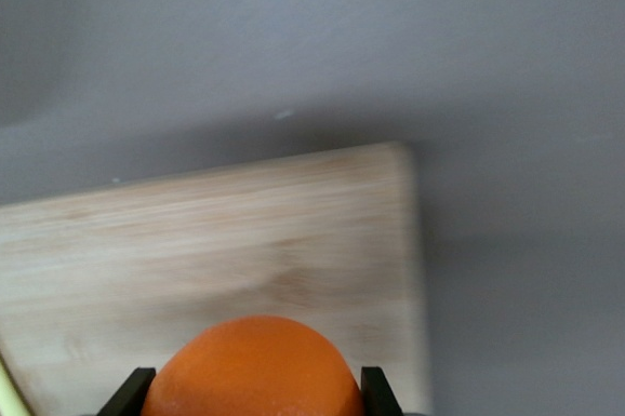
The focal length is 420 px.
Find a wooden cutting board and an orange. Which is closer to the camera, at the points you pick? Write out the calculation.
Wooden cutting board: at (94, 283), depth ≈ 21.1 cm
Orange: at (257, 397), depth ≈ 11.6 cm
Comparison: 11.6 < 21.1
Closer to the camera: orange
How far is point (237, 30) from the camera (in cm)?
17.8
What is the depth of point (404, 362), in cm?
21.4
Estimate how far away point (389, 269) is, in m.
0.20
